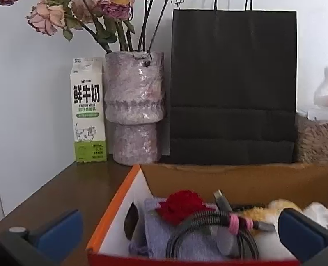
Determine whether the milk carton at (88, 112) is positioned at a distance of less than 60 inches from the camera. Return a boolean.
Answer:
True
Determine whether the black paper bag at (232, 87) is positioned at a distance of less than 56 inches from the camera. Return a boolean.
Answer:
True
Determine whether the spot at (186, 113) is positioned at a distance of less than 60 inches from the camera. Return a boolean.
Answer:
True
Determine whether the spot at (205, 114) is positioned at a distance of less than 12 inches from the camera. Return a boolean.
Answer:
False
